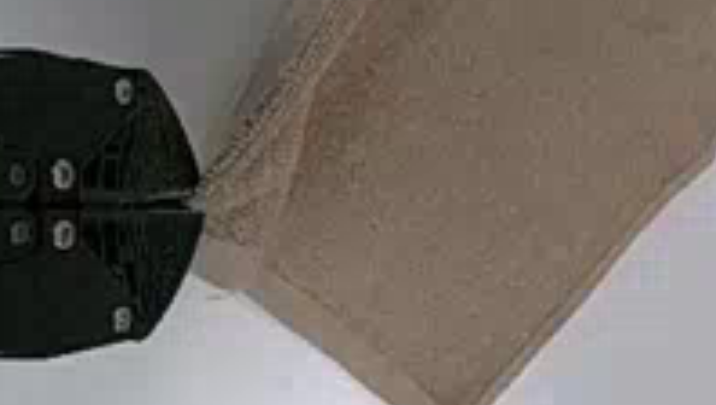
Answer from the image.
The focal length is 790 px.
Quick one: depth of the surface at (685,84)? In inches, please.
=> around 14.8 inches
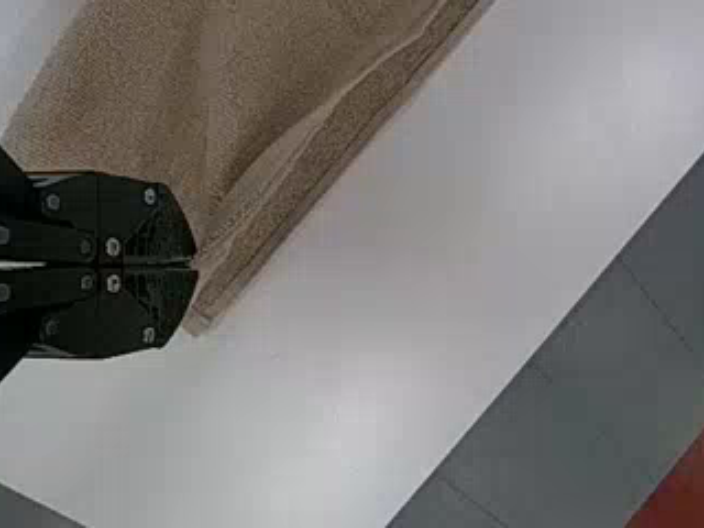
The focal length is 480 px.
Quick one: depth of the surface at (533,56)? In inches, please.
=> around 12.6 inches
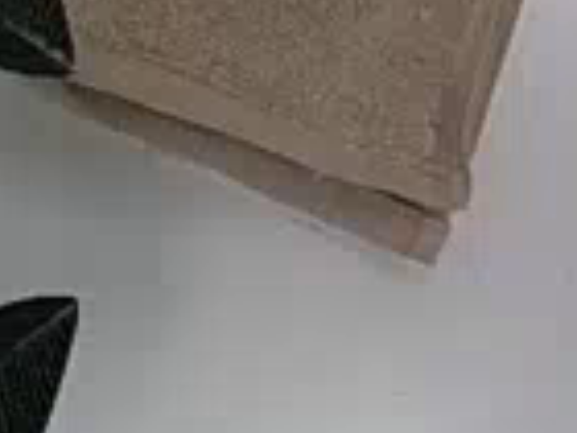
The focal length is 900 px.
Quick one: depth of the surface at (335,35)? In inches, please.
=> around 10.9 inches
